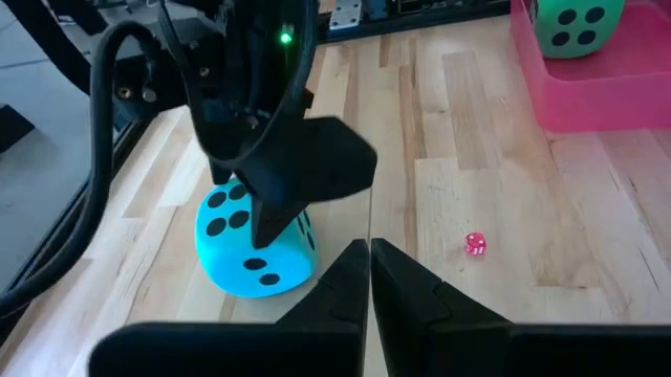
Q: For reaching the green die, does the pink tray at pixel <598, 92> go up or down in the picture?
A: up
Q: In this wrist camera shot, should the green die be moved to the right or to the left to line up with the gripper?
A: left
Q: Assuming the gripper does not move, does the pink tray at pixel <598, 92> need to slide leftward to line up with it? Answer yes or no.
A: yes
